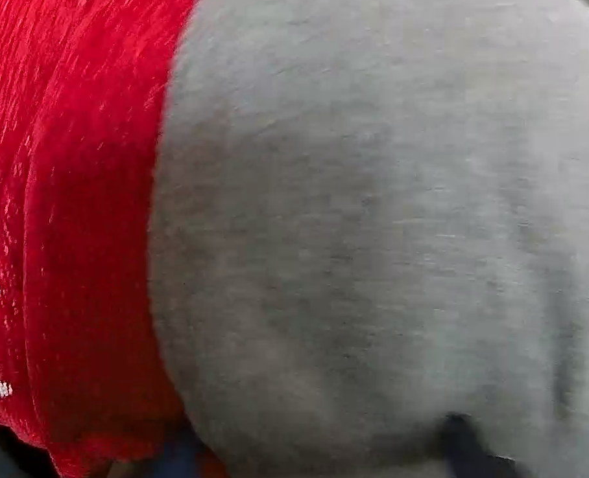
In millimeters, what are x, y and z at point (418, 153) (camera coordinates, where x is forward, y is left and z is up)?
(94, -30, 22)

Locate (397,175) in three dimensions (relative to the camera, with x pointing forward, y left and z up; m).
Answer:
(0.094, -0.024, 0.016)

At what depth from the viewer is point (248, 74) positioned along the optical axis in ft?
0.32

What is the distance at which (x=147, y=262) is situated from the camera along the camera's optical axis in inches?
3.95

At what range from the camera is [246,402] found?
0.312 ft

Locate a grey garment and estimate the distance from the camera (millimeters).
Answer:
(437, 234), 93 millimeters

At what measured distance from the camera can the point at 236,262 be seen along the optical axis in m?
0.10

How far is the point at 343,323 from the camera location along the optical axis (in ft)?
0.30

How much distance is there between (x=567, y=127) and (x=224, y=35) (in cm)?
9.8

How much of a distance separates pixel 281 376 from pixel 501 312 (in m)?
0.06

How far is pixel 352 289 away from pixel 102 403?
3.12 inches

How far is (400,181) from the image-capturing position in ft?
0.31

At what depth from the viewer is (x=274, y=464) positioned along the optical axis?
9.8 cm

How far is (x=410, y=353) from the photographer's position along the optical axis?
9.1cm

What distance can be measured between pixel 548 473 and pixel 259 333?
0.339 feet
